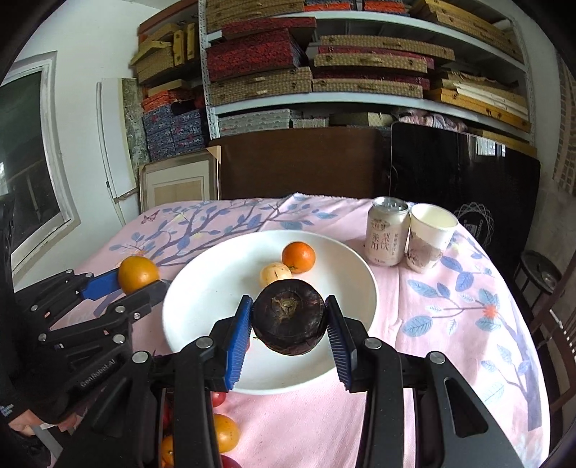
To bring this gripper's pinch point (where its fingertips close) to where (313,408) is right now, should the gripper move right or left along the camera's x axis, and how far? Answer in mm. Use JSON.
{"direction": "right", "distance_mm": 20}

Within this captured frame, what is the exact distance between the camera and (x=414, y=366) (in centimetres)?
6.6

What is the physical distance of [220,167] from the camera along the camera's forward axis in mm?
1083

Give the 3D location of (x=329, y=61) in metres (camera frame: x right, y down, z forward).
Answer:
(0.182, -0.835, 0.738)

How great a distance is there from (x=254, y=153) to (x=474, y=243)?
1.03m

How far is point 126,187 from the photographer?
116.5cm

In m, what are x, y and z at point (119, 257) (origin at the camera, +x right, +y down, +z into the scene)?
(-0.379, 0.027, 0.388)

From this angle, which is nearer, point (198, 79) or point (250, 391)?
point (250, 391)

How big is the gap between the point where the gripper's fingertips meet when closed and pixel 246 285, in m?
0.18

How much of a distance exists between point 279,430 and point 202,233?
0.40m

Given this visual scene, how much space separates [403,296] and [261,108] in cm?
112.4

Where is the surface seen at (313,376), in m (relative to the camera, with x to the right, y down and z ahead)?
(0.020, 0.107, 0.159)

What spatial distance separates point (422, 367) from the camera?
0.06 m

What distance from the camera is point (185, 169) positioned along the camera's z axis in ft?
3.68

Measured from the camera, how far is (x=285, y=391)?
5.81 inches

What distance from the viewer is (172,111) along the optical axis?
111.3 centimetres

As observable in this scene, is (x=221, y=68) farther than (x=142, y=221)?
Yes

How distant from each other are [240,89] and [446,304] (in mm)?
1173

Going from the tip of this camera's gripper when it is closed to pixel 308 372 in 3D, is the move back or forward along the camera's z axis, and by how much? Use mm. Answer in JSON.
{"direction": "forward", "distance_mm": 45}

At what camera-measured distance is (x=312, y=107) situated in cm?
101.5

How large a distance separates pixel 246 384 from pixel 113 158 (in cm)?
154.1

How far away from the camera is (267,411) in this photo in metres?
0.16

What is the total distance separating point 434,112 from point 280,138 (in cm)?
82.5

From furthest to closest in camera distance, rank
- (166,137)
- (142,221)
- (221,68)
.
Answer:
(166,137)
(221,68)
(142,221)

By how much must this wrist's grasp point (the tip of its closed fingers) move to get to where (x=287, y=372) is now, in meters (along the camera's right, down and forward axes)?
(-0.003, 0.082, 0.054)

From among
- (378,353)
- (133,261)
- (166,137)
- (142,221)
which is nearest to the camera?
(378,353)
